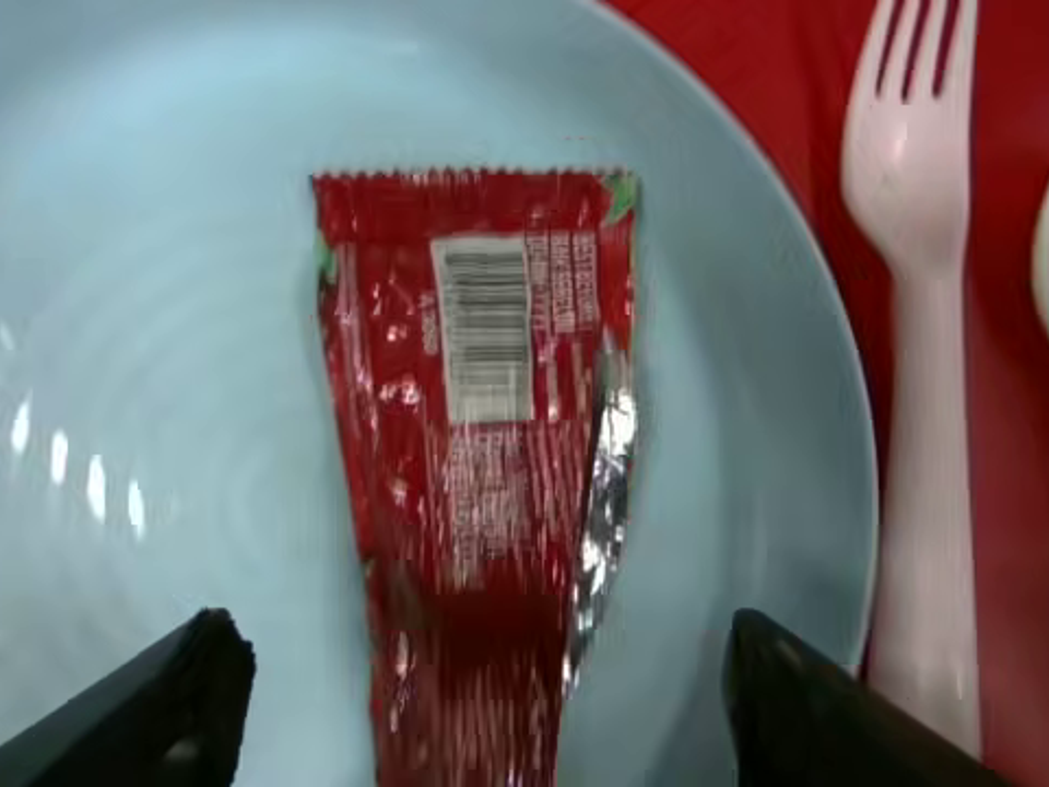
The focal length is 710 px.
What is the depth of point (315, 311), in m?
0.13
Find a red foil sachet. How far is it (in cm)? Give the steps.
Pixel: (477, 440)
Endpoints: (348, 478), (626, 478)
Apparent size = 626 - 348 = 278 px
Real size: about 5.0 cm
Depth = focal length * real size / apparent size = 710 * 5.0 / 278 = 12.8 cm
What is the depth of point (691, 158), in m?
0.13
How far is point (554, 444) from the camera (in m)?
0.12
